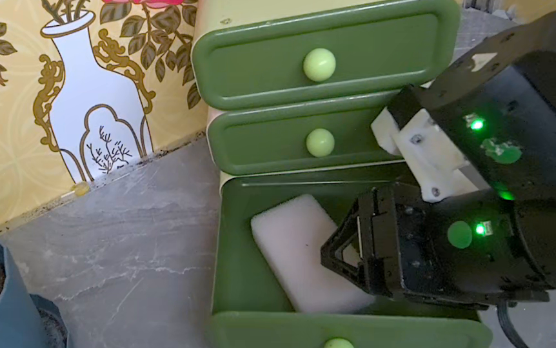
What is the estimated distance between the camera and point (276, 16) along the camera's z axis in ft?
0.984

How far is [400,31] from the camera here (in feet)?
1.009

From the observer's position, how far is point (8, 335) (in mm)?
296

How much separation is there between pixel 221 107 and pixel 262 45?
5.6 centimetres

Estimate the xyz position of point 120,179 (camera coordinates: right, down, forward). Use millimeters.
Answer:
(-211, 8, 552)

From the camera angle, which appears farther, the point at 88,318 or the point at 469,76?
the point at 88,318

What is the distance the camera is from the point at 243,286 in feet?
1.193

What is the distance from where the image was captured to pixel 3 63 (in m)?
0.433

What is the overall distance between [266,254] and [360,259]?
0.287 ft

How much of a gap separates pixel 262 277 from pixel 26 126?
0.348m

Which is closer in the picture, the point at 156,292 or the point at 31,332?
the point at 31,332

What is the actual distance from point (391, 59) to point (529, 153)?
135mm

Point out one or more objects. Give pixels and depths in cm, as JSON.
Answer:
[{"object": "bottom drawer", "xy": [270, 339], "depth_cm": 32.4}]

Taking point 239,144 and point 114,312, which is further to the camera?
point 114,312

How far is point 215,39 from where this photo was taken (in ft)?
0.981

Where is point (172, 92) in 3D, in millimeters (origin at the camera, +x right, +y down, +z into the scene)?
(-149, -107, 585)

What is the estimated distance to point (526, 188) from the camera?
0.213 metres

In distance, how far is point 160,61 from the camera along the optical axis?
550 mm
